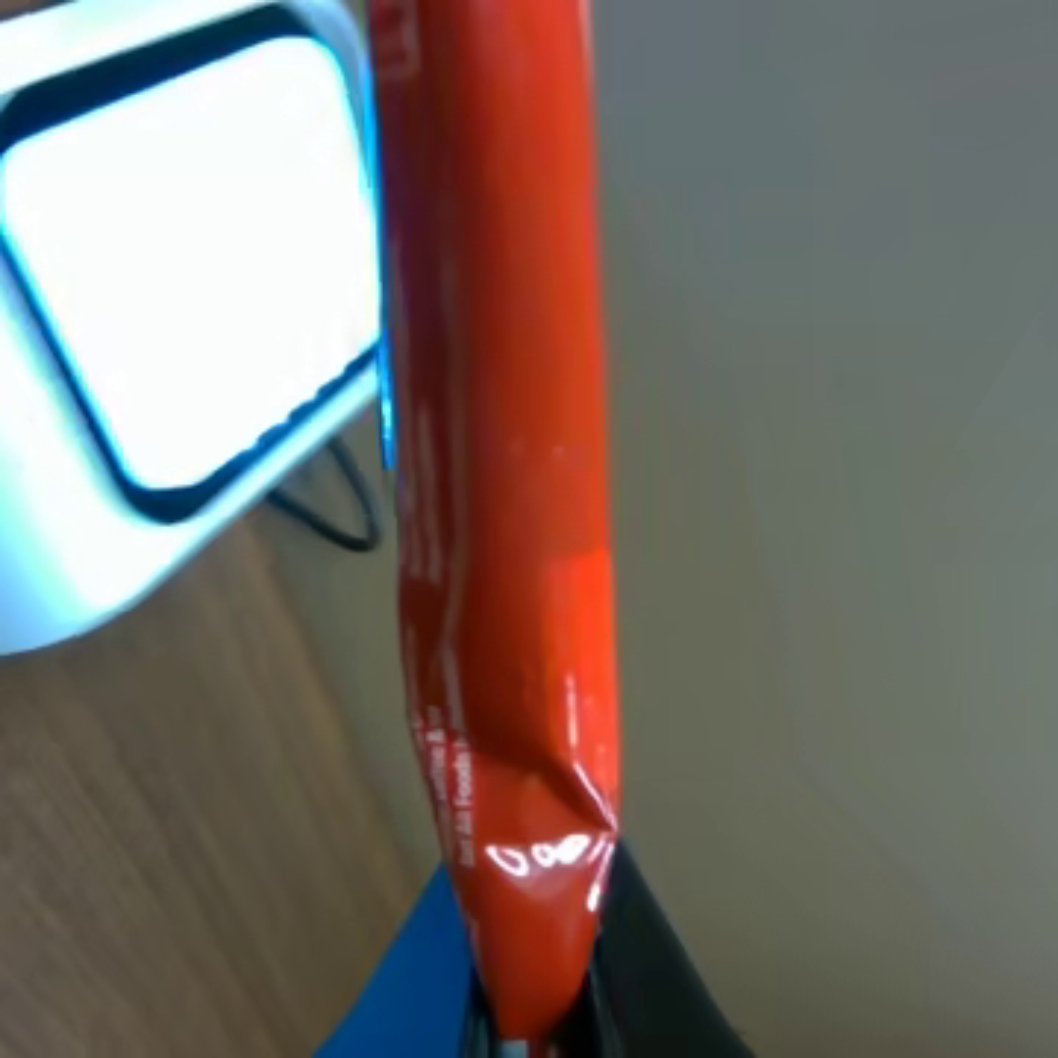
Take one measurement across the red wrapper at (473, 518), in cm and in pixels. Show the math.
Actual size ≈ 1.3 cm
Edge pixels: (401, 522), (607, 512)
Apparent size = √((607 - 401)² + (522 - 512)²) = 206 px
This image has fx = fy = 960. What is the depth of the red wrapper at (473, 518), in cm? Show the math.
Depth = focal length · actual size / apparent size = 960 · 1.3 / 206 = 6.1 cm
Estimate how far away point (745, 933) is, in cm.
44.2
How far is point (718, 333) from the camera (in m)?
0.26
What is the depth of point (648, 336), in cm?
26.8
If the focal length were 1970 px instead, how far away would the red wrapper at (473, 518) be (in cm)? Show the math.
Depth = focal length · actual size / apparent size = 1970 · 1.3 / 206 = 12.4 cm
